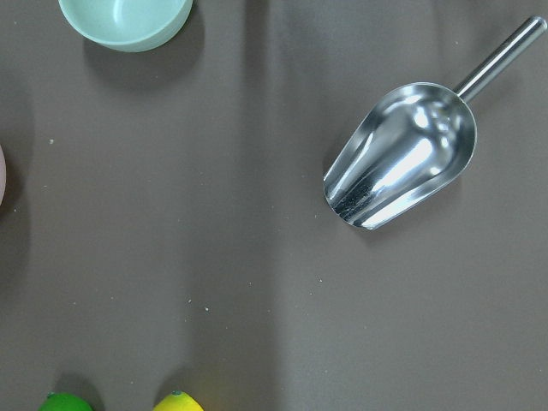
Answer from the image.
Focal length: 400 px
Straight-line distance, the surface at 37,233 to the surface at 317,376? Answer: I'd say 32.6 centimetres.
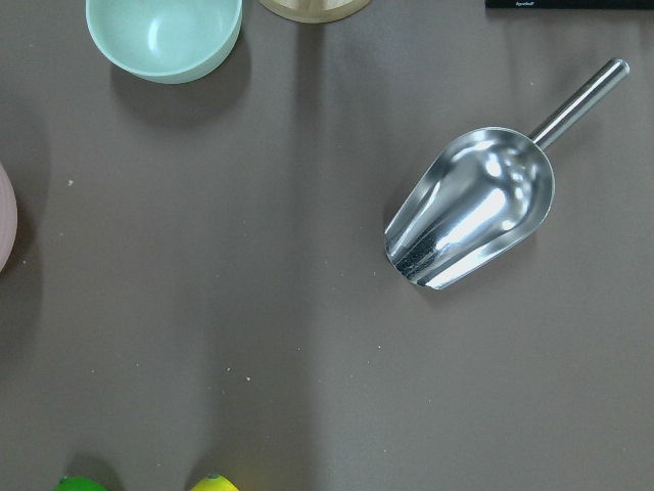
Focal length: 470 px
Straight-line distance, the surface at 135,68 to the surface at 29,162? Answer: I'd say 14.1 centimetres.
